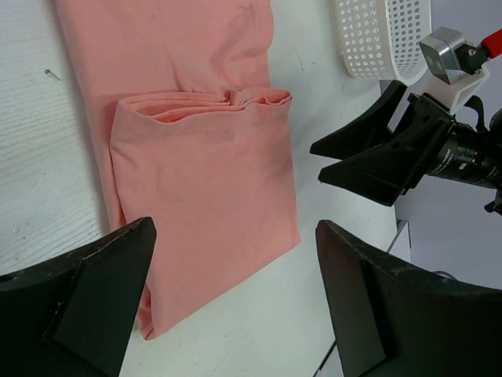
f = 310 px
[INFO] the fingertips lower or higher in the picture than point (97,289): Higher
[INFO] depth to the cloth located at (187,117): 25 centimetres
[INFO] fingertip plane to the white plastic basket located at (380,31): 37 centimetres
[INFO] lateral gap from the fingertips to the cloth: Left: 4 centimetres
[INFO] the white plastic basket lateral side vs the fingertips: Right
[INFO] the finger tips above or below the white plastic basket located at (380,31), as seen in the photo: Below
